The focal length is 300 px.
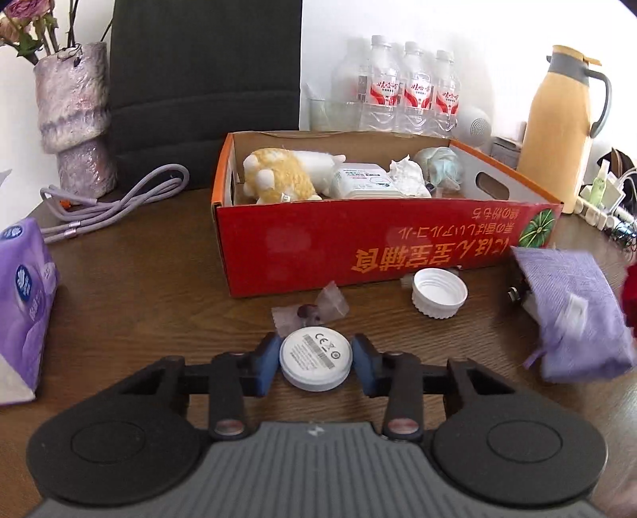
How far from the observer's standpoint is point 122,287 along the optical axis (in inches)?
7.92

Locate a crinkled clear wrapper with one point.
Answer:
(310, 311)

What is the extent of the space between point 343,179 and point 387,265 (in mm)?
112

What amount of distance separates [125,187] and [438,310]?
15.63 inches

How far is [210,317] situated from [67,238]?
0.799 ft

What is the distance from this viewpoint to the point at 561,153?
35.1cm

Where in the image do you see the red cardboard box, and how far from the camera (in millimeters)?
[358,247], 193 millimeters

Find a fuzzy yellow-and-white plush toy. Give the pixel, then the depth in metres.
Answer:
[284, 179], 0.259 metres

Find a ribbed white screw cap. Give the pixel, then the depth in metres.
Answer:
(439,293), 0.195 metres

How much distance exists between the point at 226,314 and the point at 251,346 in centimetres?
3.3

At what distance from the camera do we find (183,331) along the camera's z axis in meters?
0.17

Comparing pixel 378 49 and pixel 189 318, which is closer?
pixel 189 318

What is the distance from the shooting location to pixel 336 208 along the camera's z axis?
0.558 ft

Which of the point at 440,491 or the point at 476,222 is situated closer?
the point at 440,491

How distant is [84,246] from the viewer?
24.6 cm

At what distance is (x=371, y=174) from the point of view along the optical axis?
0.29 meters

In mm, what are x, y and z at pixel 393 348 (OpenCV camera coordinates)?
(46, 49, 172)

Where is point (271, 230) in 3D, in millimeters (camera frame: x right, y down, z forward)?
(-27, -21, 168)

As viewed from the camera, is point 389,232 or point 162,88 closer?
point 389,232

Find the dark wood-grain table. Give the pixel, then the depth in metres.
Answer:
(159, 287), 0.206 metres

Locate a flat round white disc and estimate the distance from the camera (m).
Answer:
[315, 361], 0.146 m

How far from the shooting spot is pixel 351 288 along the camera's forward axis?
0.701 feet

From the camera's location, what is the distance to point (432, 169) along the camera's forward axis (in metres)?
0.35
